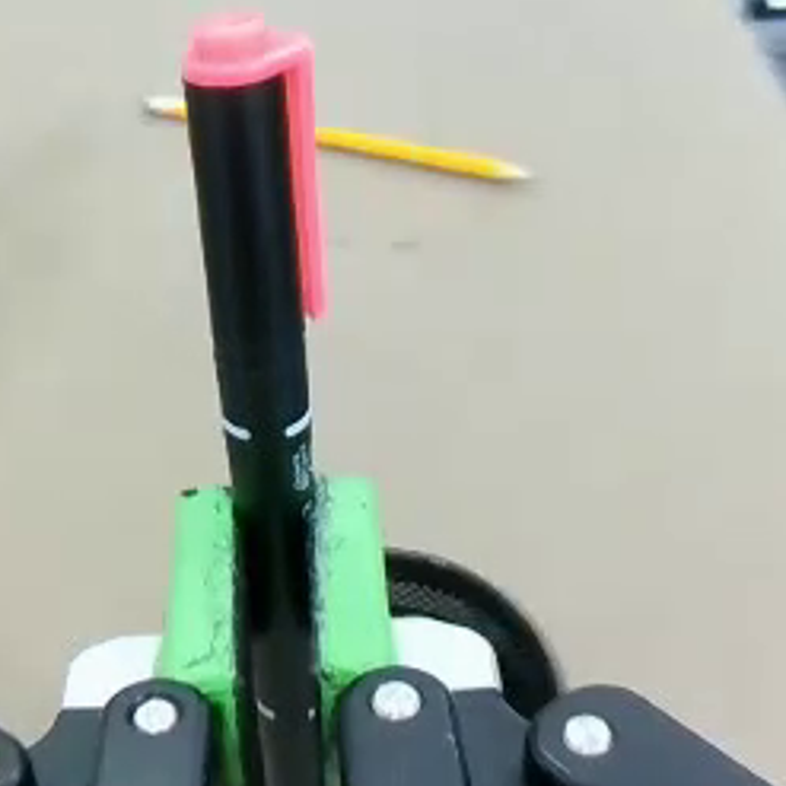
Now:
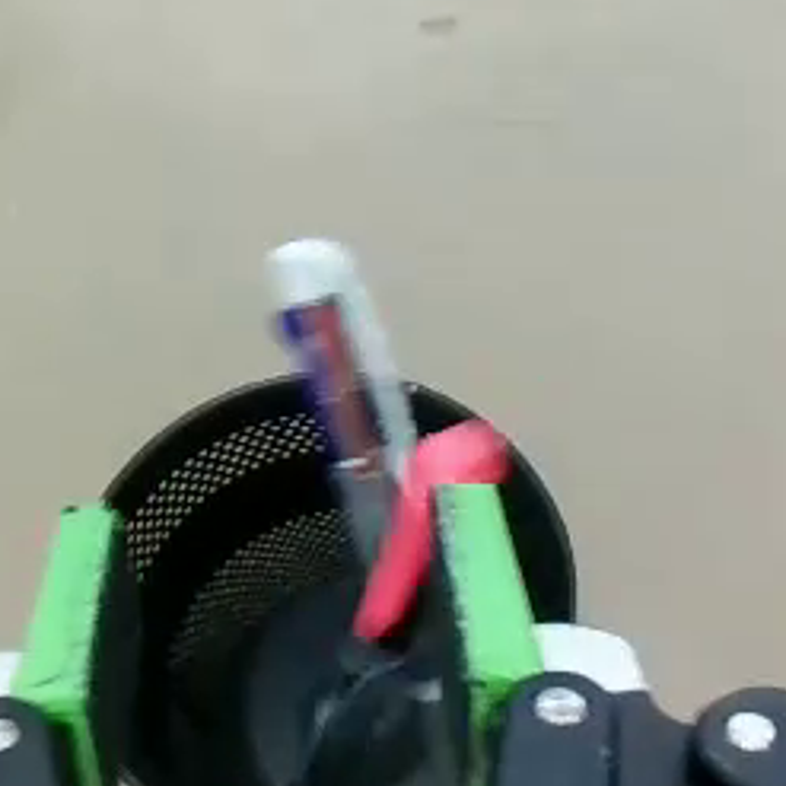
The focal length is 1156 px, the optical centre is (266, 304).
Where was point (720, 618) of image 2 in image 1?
hidden
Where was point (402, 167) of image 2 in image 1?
[372, 365]
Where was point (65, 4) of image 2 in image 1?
[74, 205]
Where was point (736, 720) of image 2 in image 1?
on the gripper
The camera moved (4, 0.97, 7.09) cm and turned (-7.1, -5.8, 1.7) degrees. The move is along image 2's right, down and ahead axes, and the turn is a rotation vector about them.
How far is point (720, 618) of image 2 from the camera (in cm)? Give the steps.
Match in image 1: hidden, so can't triangulate
Estimated depth ≈ 25.2 cm
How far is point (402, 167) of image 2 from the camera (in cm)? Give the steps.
Match in image 1: (372, 365)
Lens distortion: small
Without the rotation = (372, 365) rotated by (7.1, 5.8, -1.7) degrees = (492, 216)
Parallax in x = 492 - 402 = 90 px
Pixels from centre = 492 - 266 = 226 px
Depth = (focal length · move right - pixels from centre · move ahead) / parallax = (1156 · 4 - 226 · 7.09) / 90 = (4624 - 1602.34) / 90 = 3021.66 / 90 = 33.6 cm
